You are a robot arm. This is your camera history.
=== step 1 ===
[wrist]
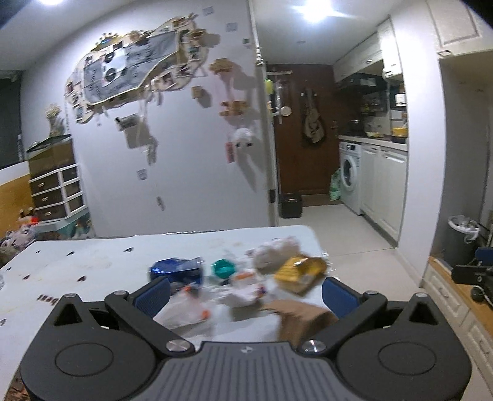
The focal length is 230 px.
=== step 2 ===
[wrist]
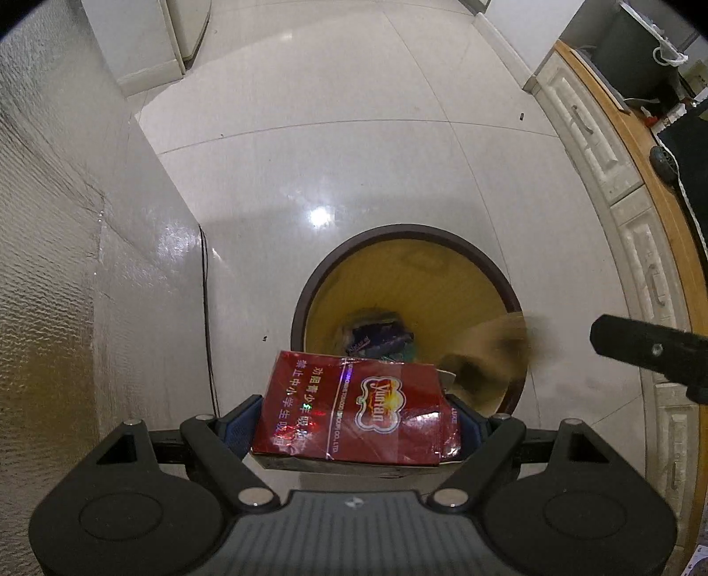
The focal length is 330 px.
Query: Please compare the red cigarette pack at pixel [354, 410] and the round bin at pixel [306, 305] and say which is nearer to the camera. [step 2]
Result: red cigarette pack
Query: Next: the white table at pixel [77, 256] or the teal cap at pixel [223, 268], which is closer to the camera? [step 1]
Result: teal cap
